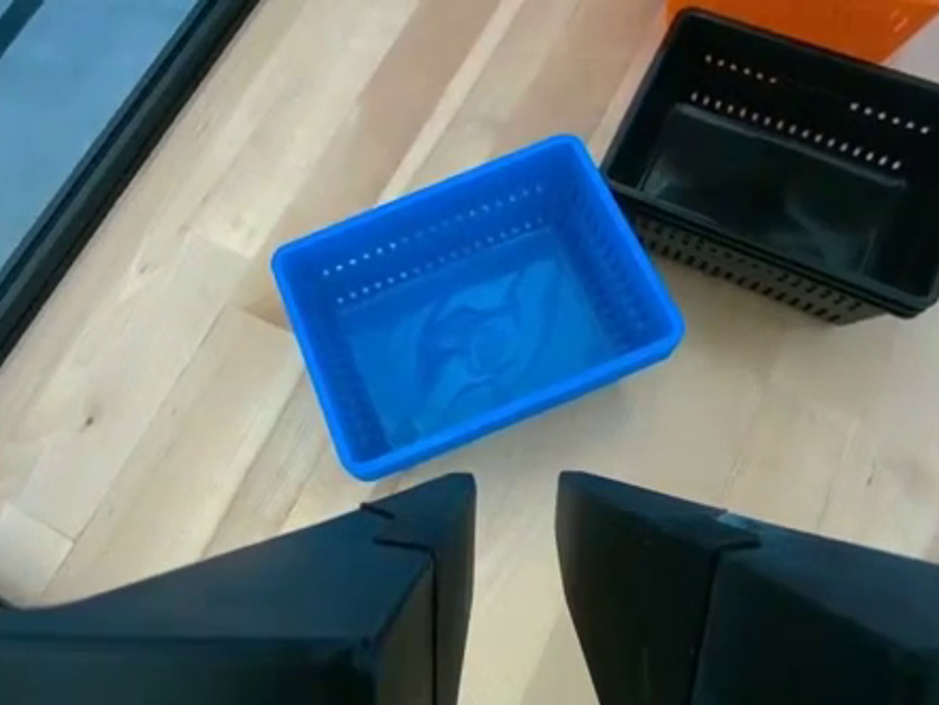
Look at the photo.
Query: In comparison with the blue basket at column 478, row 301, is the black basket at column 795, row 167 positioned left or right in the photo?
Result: right
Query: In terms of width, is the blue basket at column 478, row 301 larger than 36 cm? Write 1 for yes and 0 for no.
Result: 0
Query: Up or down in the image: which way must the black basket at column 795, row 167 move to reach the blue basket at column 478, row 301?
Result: down
